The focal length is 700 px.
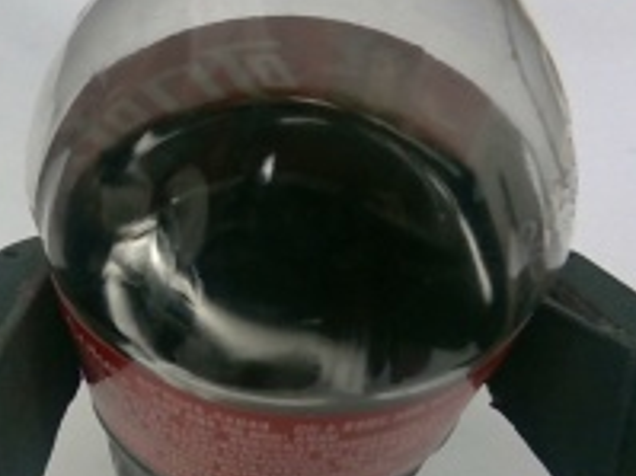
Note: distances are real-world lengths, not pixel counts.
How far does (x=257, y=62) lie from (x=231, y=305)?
2.6 centimetres

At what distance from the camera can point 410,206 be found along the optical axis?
0.236 ft

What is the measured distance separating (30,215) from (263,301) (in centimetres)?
18.4

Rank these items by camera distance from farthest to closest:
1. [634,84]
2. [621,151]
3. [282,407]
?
[634,84] → [621,151] → [282,407]

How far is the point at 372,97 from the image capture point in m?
0.073

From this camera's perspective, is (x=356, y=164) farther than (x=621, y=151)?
No

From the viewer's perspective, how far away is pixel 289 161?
0.232 feet

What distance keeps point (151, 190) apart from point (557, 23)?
0.281 m

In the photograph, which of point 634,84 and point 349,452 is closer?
point 349,452

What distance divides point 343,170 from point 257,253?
0.040 ft

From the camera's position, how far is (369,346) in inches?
2.73

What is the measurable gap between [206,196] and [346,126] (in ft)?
0.053

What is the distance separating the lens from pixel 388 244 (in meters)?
0.071

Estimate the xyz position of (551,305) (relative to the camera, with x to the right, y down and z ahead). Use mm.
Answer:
(28, 8, 90)

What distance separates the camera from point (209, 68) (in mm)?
74

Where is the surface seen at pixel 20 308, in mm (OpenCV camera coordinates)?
(-34, 8, 76)

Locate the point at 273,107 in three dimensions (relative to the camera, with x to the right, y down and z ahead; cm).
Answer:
(-0.5, -1.4, 7.2)

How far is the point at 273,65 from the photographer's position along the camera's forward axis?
7.3 cm

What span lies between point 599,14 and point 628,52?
0.026 metres

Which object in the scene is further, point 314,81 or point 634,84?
point 634,84

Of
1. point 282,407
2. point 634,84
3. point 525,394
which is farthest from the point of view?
point 634,84

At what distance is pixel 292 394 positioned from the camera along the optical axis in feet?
0.222

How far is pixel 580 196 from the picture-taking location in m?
0.253
